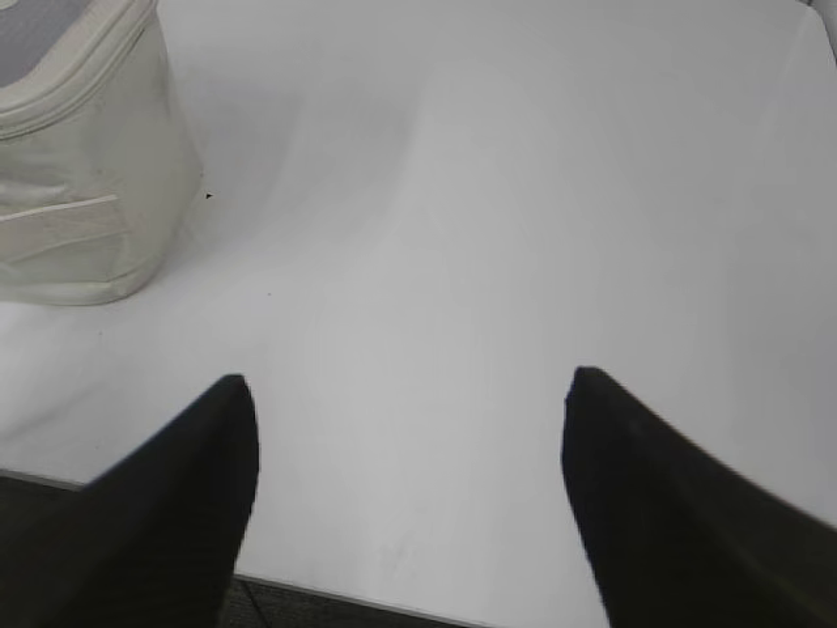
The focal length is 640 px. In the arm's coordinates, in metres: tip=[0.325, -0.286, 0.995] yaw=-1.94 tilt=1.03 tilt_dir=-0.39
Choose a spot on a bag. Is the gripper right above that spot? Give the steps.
Bag: at (79, 185)
Going straight down, the gripper lands at: (388, 608)
Gap right in the picture ≈ -0.147 m
Gap up in the picture ≈ 0.165 m
Picture right, in the arm's axes = (cos(yaw), sin(yaw)) = (cos(-1.94), sin(-1.94)) = (-0.361, -0.933)
Picture up, in the arm's axes = (-sin(yaw), cos(yaw)) = (0.933, -0.361)
Move = gap right × picture right + gap up × picture up = -0.147 × (-0.361, -0.933) + 0.165 × (0.933, -0.361) = (0.207, 0.078) m
New position = tip + move = (0.325, -0.286) + (0.207, 0.078) = (0.532, -0.208) m
Length of the move = √(0.207² + 0.078²) = 0.221 m
Lined up (within 0.02 m)? 0.221 ≥ 0.02, so no
